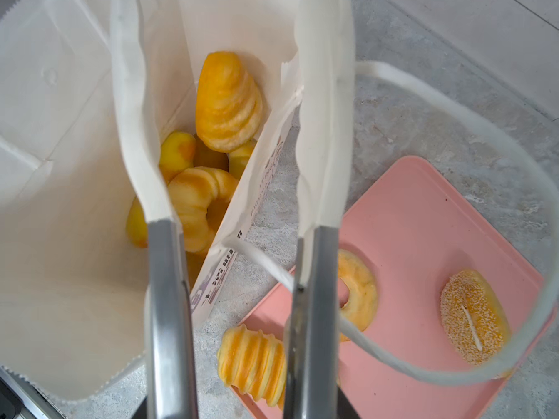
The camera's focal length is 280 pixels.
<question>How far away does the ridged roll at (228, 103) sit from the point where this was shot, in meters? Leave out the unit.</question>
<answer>0.218</answer>
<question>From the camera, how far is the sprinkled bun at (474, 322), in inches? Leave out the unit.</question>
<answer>13.4</answer>
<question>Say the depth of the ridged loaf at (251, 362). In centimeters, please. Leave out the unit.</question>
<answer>30.2</answer>
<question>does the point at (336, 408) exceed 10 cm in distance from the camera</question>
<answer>Nope</answer>
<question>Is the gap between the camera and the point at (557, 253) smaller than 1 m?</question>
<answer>Yep</answer>
